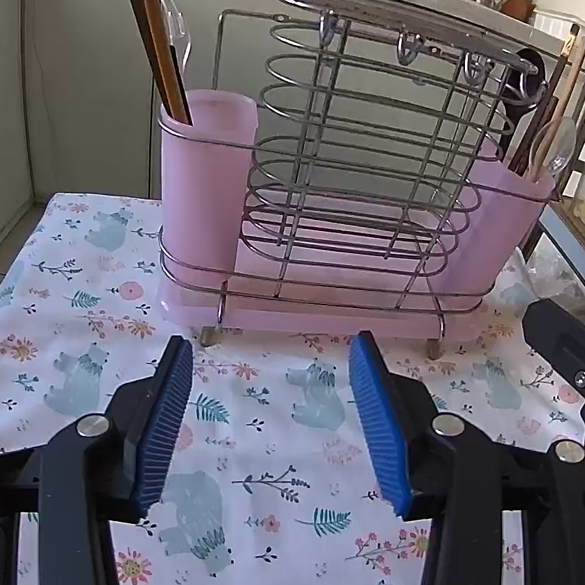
What's the pink cup at pixel x=205, y=176's width in metres? -> The pink cup at pixel x=205, y=176 is roughly 0.053 m across.
I want to know how far the floral cloth is from the camera. Answer in metres. -> The camera's distance to the floral cloth comes out to 0.191 m.
